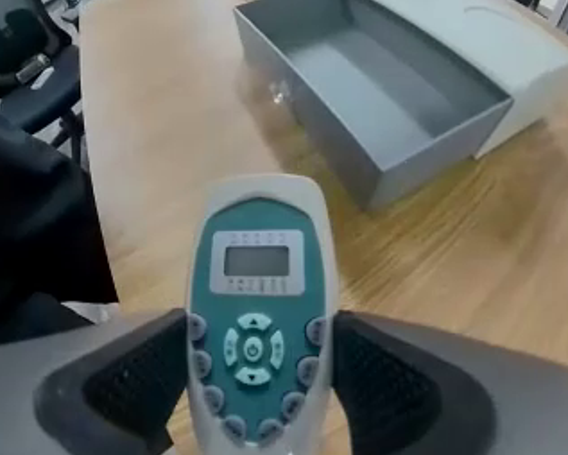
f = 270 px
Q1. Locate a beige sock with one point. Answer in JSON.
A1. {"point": null}

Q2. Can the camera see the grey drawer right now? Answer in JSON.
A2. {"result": true}

